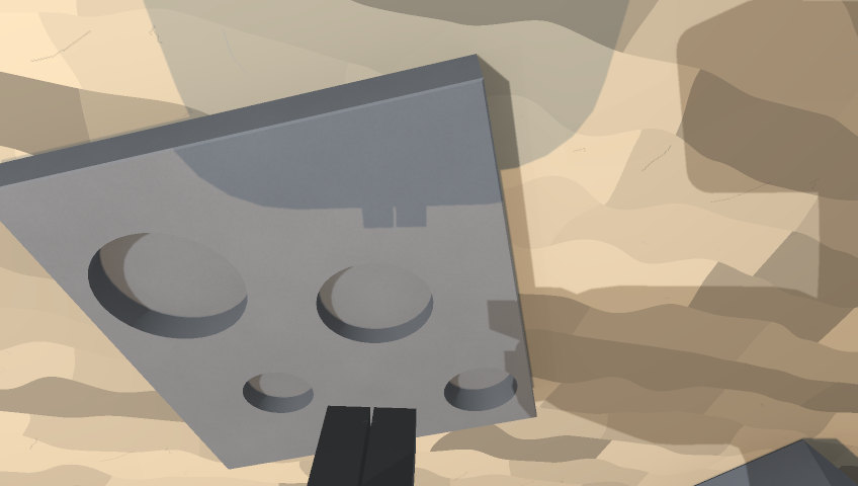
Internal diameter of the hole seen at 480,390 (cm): 2.6
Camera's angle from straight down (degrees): 41
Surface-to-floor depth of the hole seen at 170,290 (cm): 0.9
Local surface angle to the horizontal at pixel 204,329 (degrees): 90
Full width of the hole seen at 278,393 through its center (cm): 2.4
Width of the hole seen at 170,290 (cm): 4.2
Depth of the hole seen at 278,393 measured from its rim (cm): 0.6
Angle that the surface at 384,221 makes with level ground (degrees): 0
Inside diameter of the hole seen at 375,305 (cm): 3.5
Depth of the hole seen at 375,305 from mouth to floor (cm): 0.6
